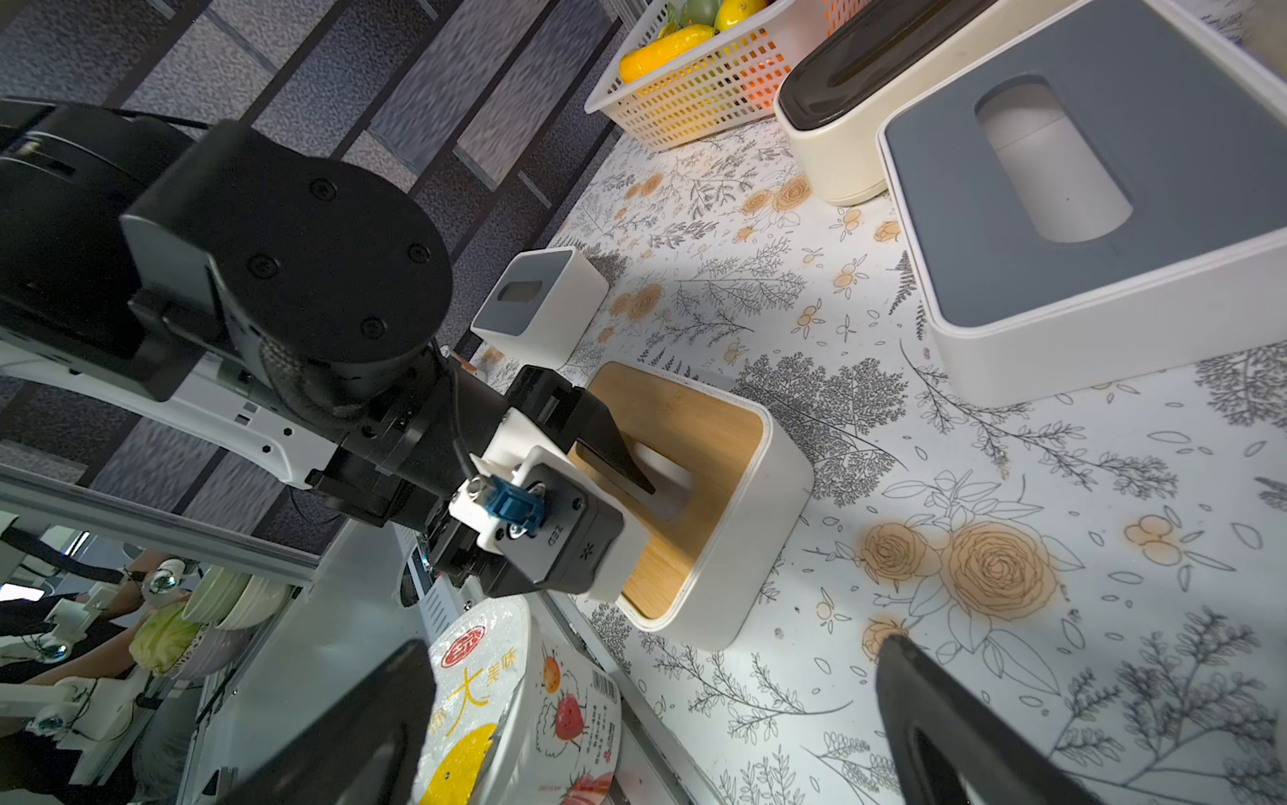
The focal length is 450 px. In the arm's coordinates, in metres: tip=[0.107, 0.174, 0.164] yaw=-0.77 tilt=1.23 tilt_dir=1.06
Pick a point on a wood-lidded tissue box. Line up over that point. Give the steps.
Wood-lidded tissue box: at (704, 424)
Spot straight below the gripper: (873, 734)
Error right in the picture ≈ -0.036 m
Error up in the picture ≈ 0.134 m
Picture right, in the arm's axes = (cos(yaw), sin(yaw)) = (cos(-0.77), sin(-0.77)) = (0.718, -0.696)
Picture up, in the arm's axes = (-sin(yaw), cos(yaw)) = (0.696, 0.718)
Move = error right * picture right + error up * picture up = -0.036 * (0.718, -0.696) + 0.134 * (0.696, 0.718) = (0.067, 0.121) m
Target = tip + move = (0.107, 0.174) + (0.067, 0.121) = (0.174, 0.295) m
Distance to move = sqrt(0.067^2 + 0.121^2) = 0.138 m
Already lined up (within 0.02 m)? 0.138 >= 0.02, so no
